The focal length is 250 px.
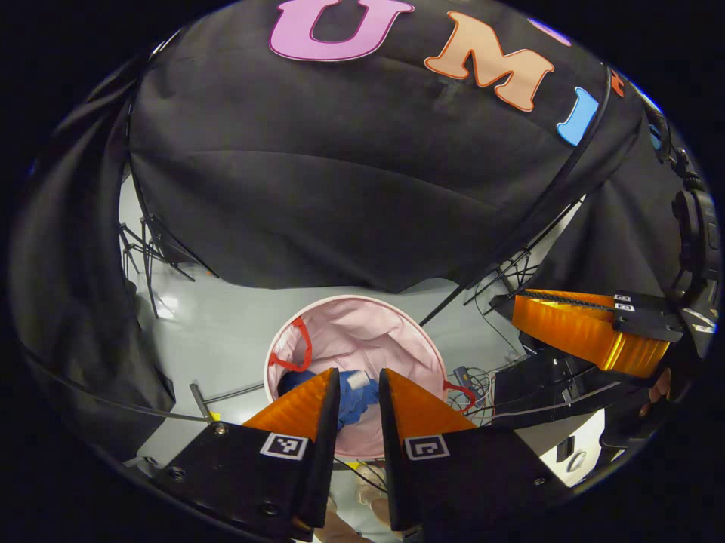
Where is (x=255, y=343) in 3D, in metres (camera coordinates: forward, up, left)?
(0.782, -0.297, 0.389)

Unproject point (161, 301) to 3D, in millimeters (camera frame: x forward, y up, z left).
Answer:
(741, -137, 833)

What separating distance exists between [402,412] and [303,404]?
1.88 inches

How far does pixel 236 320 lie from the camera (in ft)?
2.65

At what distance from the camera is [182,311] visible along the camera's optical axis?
754 millimetres

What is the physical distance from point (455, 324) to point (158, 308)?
1302 millimetres

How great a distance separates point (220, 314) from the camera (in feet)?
2.62

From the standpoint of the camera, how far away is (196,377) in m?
0.64

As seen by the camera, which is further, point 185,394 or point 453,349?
point 453,349

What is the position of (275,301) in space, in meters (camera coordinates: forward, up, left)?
(0.896, -0.132, 0.342)

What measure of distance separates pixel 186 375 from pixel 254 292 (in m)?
0.48

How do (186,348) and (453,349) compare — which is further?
(453,349)

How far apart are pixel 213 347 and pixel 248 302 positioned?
0.25 m

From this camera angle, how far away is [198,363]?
671mm

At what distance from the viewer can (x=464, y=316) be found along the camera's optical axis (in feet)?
3.45

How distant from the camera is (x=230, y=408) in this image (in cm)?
61.2

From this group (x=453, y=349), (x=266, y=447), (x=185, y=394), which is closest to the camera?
(x=266, y=447)

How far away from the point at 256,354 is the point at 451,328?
2.695 feet

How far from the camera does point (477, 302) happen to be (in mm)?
1108

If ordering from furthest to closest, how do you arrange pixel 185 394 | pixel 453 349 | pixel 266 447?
pixel 453 349, pixel 185 394, pixel 266 447

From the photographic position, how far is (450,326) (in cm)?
100.8

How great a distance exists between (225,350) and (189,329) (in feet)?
0.59
